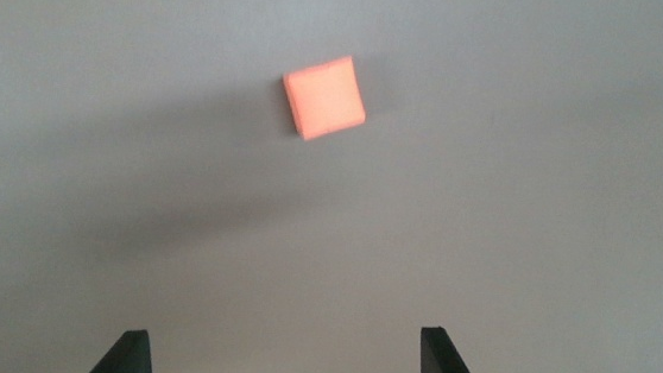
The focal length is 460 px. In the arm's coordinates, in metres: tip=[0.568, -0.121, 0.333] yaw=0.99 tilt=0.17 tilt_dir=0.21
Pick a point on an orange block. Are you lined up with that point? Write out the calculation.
Orange block: pixel (323, 98)
Going straight down, the gripper lands at: (264, 152)
Gap right in the image: about 0.056 m
Gap up in the image: about 0.060 m
Image right, in the arm's axes = (cos(yaw), sin(yaw)) = (cos(0.99), sin(0.99)) = (0.549, 0.836)
Image up, in the arm's axes = (-sin(yaw), cos(yaw)) = (-0.836, 0.549)
Move = gap right * image right + gap up * image up = 0.056 * (0.549, 0.836) + 0.060 * (-0.836, 0.549) = (-0.019, 0.080) m
Goal = tip + move = (0.568, -0.121) + (-0.019, 0.080) = (0.549, -0.041) m
Distance to move = sqrt((-0.019)^2 + 0.080^2) = 0.082 m
Lined up (within 0.02 m)? 0.082 >= 0.02, so no
